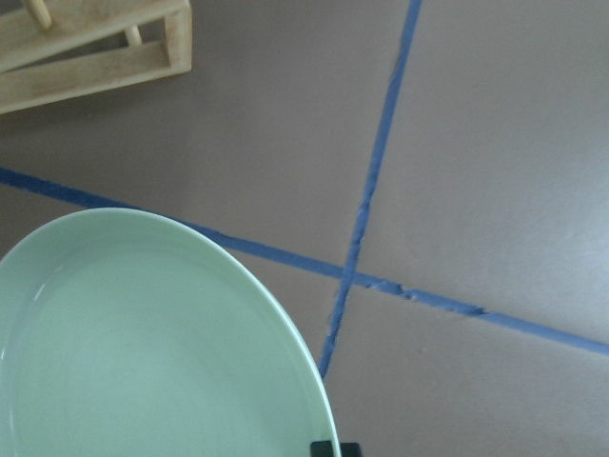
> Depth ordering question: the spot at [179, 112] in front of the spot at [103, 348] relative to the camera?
No
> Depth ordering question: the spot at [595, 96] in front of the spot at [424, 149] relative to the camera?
No
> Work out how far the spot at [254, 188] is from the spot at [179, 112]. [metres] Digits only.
0.077
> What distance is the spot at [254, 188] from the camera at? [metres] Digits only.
0.336
